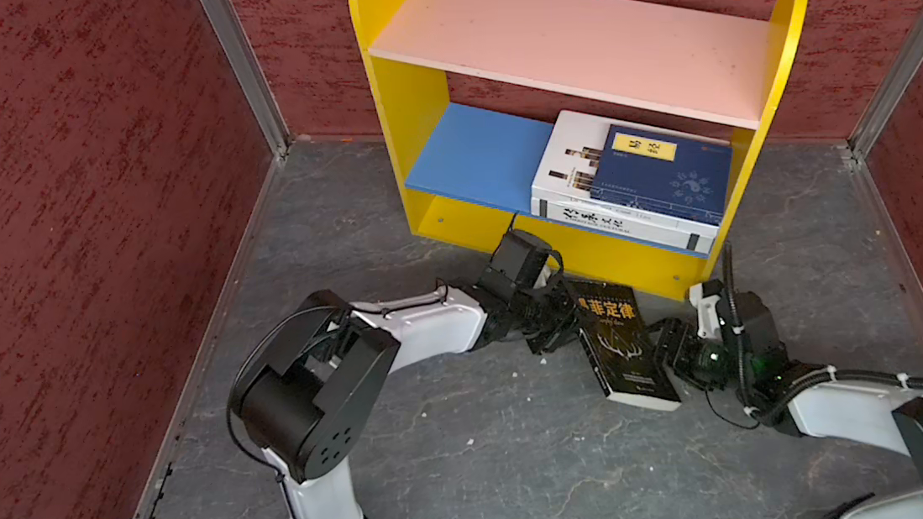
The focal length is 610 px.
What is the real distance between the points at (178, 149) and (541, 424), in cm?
69.6
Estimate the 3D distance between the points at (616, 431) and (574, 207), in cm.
32.6
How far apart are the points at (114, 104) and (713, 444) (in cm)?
93.6
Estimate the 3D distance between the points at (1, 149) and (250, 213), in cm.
55.9
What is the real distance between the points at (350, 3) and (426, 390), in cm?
55.5
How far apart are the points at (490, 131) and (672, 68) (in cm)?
41.2
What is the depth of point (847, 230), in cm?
111.3
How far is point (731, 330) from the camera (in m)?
0.74
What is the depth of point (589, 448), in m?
0.85
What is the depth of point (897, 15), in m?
1.07
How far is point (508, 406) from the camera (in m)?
0.89
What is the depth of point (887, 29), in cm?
109.3
